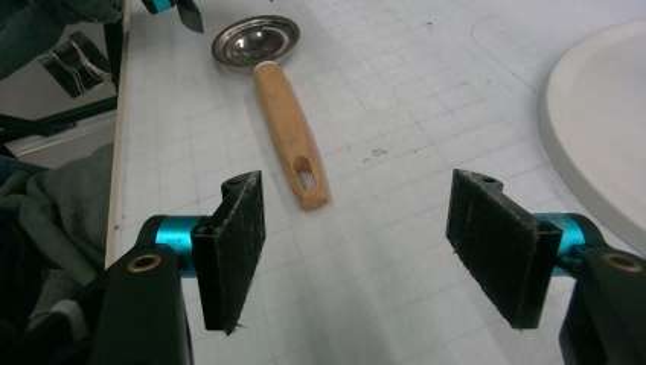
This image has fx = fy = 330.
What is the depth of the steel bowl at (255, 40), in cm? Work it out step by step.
True size ≈ 7.3 cm
Edge pixels: (212, 53), (297, 28)
Size in the image = √((297 − 212)² + (53 − 28)²) = 89 px
Depth = focal length × true size ÷ size in the image = 330 × 7.3 ÷ 89 = 27.1 cm
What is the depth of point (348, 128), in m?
0.215
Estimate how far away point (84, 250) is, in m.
0.279
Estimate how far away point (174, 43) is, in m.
0.317
